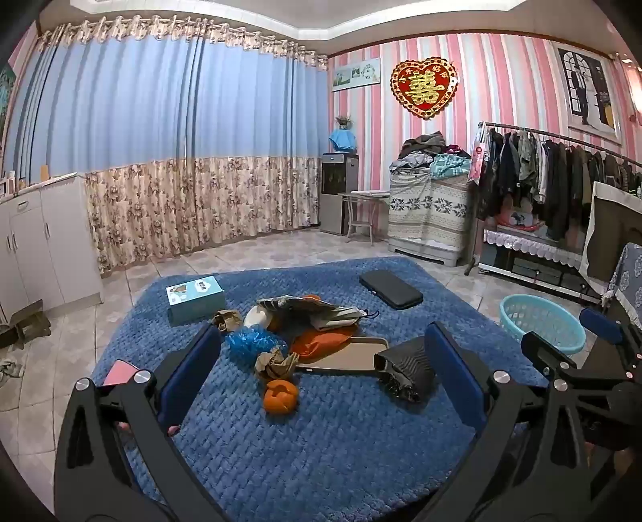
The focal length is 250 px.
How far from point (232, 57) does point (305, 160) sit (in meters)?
1.646

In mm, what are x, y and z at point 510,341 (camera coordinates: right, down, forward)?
(350, 158, 338)

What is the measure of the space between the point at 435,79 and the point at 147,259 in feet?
11.719

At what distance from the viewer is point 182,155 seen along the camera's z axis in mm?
1973

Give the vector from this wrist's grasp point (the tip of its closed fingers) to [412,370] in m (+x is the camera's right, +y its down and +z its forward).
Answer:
(0.108, 0.100, 0.126)

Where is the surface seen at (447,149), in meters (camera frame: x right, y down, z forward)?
(1.248, -1.043, 2.053)

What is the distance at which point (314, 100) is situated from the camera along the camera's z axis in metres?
2.885

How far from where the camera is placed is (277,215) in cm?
300.5

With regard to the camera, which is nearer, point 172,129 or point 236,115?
point 172,129

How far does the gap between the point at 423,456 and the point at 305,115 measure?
3.362 meters

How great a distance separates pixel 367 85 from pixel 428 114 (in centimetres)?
93.6

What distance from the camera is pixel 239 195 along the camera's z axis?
2.593 meters

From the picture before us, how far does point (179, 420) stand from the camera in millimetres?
61

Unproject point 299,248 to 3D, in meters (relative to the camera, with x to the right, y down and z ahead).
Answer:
(-0.225, -0.071, 2.532)

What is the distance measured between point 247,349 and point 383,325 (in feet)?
0.789

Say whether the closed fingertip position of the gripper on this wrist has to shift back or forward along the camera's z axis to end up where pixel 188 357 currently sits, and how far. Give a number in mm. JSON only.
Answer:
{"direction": "back", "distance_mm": 54}

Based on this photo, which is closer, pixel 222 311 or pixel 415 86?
pixel 222 311

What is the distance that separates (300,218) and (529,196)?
2.720 m

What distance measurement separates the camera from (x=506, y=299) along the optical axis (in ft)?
1.529

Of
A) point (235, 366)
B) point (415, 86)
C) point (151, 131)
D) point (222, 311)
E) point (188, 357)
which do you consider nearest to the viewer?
point (188, 357)

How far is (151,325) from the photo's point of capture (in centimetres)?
37.9

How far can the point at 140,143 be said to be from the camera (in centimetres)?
163.2

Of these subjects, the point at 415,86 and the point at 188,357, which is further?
the point at 415,86

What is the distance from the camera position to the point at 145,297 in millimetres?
463

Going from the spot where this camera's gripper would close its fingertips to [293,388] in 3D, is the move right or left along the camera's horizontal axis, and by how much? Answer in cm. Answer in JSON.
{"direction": "left", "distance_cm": 3.2}

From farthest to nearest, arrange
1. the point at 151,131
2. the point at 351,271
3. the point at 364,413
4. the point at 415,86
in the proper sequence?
1. the point at 415,86
2. the point at 151,131
3. the point at 351,271
4. the point at 364,413

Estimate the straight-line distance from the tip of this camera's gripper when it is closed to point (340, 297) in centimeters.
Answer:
39.8
